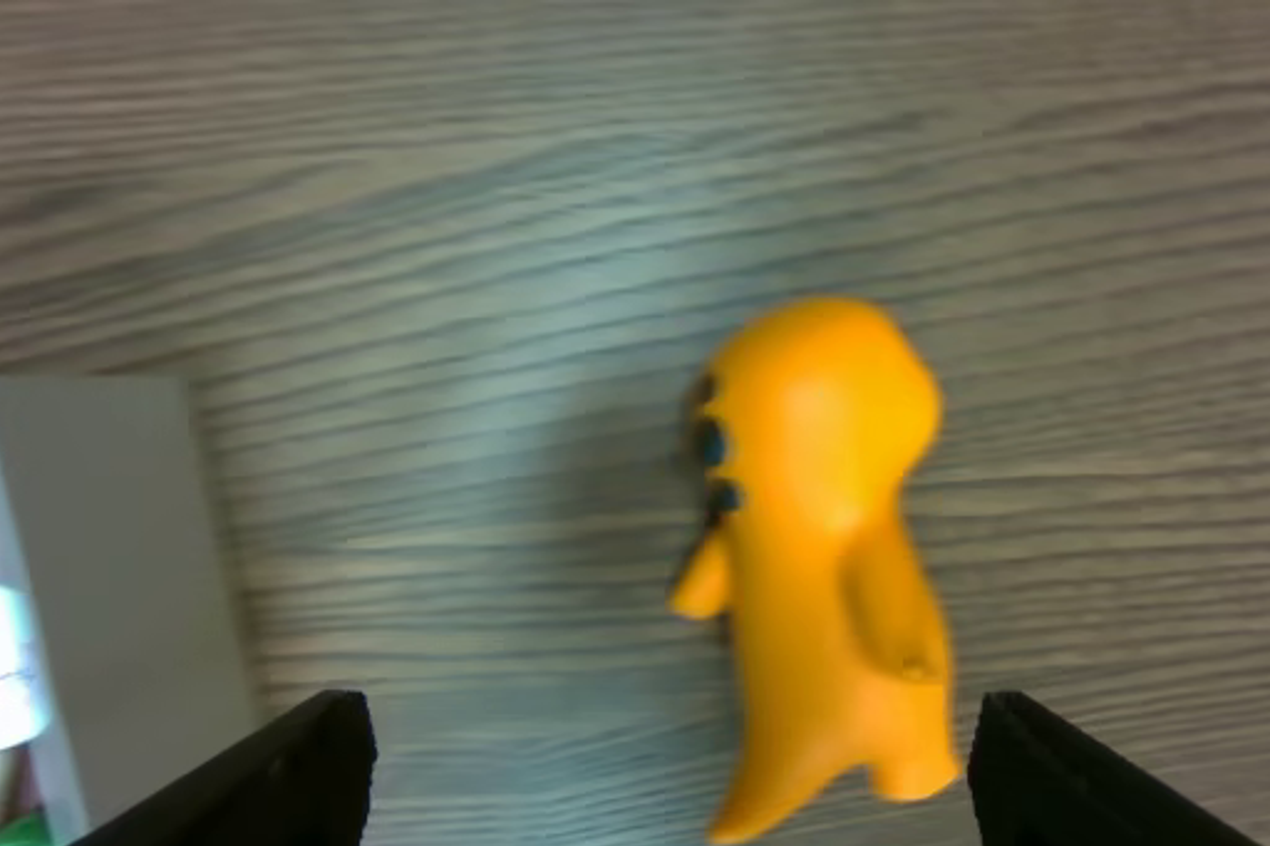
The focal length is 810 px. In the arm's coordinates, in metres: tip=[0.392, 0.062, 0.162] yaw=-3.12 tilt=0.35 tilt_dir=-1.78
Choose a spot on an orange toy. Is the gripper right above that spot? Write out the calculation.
Orange toy: pixel (817, 398)
Going straight down, the gripper lands at: (616, 507)
Offset right in the picture ≈ 0.050 m
Offset up in the picture ≈ 0.037 m
Picture right, in the arm's axes = (cos(yaw), sin(yaw)) = (cos(-3.12), sin(-3.12)) = (-1.000, -0.022)
Picture up, in the arm's axes = (-sin(yaw), cos(yaw)) = (0.022, -1.000)
Move = offset right × picture right + offset up × picture up = 0.050 × (-1.000, -0.022) + 0.037 × (0.022, -1.000) = (-0.049, -0.038) m
Target = tip + move = (0.392, 0.062) + (-0.049, -0.038) = (0.343, 0.024) m
Length of the move = √((-0.049)² + (-0.038)²) = 0.062 m
Lined up (within 0.02 m)? 0.062 ≥ 0.02, so no
